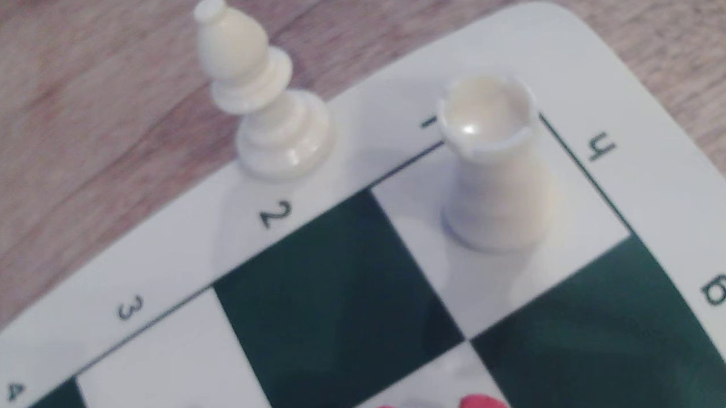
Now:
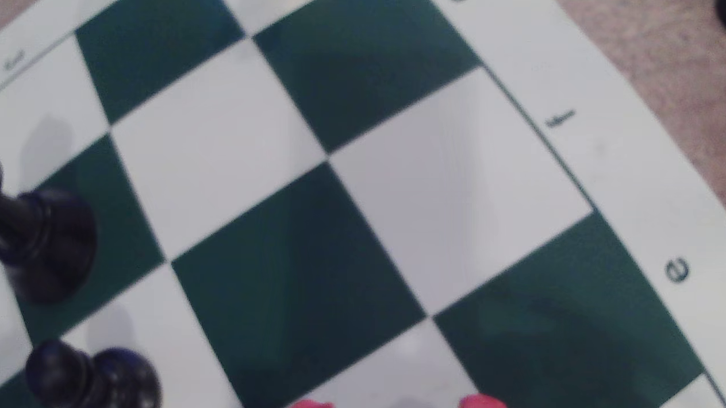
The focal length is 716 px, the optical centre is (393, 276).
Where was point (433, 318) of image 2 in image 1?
out of view
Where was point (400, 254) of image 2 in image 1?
out of view
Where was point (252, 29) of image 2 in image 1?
[473, 325]
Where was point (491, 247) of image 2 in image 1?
out of view
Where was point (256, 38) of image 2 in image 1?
[480, 340]
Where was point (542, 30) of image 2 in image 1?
out of view
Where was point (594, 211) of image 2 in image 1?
out of view
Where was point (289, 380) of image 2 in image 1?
out of view
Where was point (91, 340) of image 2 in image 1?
out of view
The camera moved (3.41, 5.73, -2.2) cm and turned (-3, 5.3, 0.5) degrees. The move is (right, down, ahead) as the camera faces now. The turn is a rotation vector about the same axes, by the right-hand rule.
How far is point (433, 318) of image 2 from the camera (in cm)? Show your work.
Match in image 1: out of view, so can't triangulate
Depth: about 12.5 cm
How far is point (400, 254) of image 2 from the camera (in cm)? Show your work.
Match in image 1: out of view, so can't triangulate
Depth: about 12.9 cm
